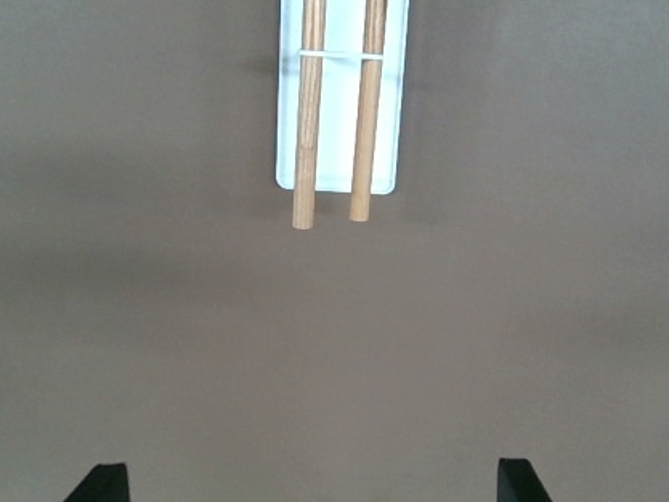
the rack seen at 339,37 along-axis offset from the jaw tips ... 0.364 m
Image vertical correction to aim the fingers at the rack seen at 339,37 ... up
